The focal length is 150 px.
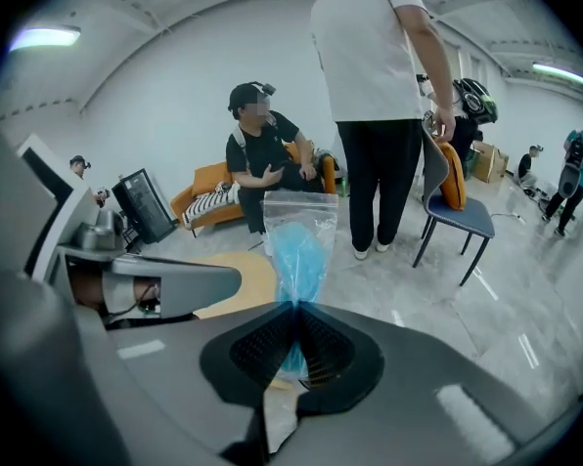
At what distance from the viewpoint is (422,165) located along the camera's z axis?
1.318m

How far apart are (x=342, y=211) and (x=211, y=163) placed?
167.3cm

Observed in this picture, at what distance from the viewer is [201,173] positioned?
155.4 cm

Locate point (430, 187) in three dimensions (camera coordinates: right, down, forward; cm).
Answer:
(60.3, -20.0, 47.0)

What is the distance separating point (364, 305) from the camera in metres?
0.679

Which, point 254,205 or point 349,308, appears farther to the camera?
point 254,205

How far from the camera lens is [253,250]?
1.226m

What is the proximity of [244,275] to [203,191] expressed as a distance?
1503 millimetres

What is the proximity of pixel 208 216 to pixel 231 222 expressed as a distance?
0.356 meters

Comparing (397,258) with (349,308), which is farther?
(397,258)

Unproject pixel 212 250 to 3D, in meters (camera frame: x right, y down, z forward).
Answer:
(-0.779, 0.175, 1.360)

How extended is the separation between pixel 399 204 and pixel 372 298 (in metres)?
0.516

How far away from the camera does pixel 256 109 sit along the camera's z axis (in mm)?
682

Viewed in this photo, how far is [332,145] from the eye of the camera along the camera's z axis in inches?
63.06

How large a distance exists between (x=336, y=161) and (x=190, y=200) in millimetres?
1640

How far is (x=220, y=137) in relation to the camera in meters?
1.456

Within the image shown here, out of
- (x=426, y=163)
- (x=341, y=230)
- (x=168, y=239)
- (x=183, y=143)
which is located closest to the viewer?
(x=426, y=163)

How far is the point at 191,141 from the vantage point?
1430mm

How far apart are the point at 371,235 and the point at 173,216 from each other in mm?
2680

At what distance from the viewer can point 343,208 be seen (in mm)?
1428

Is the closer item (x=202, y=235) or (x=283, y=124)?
(x=283, y=124)

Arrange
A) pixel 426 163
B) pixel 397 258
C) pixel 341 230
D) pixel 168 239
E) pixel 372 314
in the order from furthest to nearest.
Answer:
pixel 168 239
pixel 341 230
pixel 397 258
pixel 372 314
pixel 426 163

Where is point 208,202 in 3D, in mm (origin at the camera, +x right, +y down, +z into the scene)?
(-843, -306, 1378)
